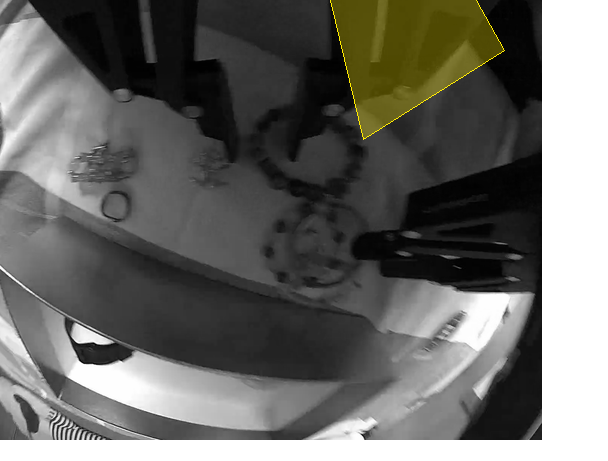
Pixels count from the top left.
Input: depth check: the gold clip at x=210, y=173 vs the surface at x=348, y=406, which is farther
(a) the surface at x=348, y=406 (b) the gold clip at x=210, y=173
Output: (a) the surface at x=348, y=406
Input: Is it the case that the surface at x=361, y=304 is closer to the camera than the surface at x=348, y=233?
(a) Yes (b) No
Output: (b) No
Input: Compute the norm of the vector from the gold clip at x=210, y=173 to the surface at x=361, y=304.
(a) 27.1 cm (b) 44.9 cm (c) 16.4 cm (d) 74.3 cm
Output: (c) 16.4 cm
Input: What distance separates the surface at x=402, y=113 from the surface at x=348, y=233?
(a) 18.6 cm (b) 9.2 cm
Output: (b) 9.2 cm
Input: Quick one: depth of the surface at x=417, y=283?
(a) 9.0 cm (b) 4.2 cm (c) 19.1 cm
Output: (c) 19.1 cm
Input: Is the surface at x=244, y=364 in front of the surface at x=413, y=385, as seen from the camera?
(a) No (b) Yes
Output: (b) Yes
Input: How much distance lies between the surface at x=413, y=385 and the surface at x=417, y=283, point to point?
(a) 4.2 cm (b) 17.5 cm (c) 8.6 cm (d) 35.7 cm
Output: (d) 35.7 cm
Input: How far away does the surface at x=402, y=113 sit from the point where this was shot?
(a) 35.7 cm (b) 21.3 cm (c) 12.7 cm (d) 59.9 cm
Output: (c) 12.7 cm
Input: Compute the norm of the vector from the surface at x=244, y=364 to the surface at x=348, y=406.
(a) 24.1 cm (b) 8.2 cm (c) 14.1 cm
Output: (c) 14.1 cm
